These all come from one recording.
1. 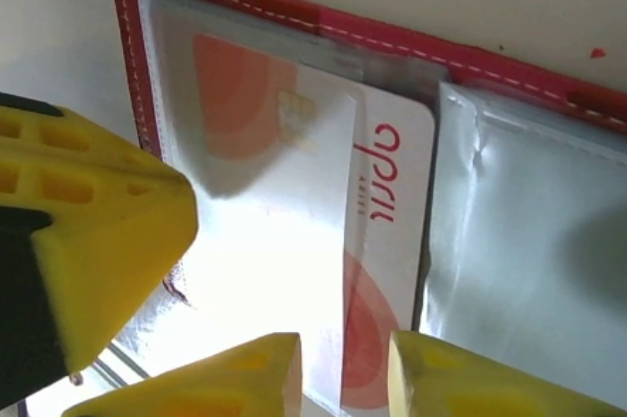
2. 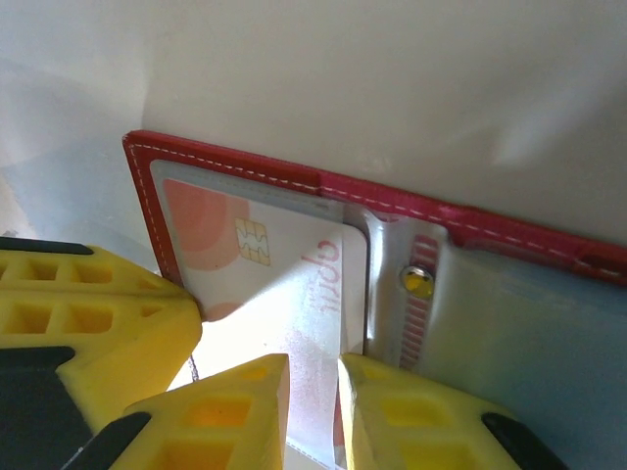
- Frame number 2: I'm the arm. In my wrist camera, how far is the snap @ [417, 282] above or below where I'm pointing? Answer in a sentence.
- It's 3.4 centimetres up.
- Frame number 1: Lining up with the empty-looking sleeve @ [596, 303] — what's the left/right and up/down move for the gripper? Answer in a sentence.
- That's 3.7 centimetres right and 1.6 centimetres up.
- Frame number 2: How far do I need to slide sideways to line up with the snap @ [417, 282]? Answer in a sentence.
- That's 1.8 centimetres right.
